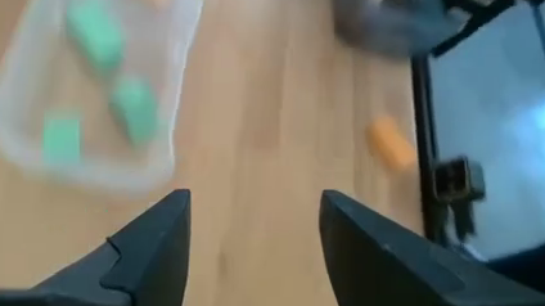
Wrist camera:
If I exchange the positions of the teal block @ [95, 30] and the orange block @ [388, 142], which way does the orange block @ [388, 142] travel in this photo, left or right?
[A] left [B] right
[A] left

To line the teal block @ [95, 30] up horizontally with the orange block @ [388, 142] in the image, which way should it slide, left or right?
[A] right [B] left
[A] right

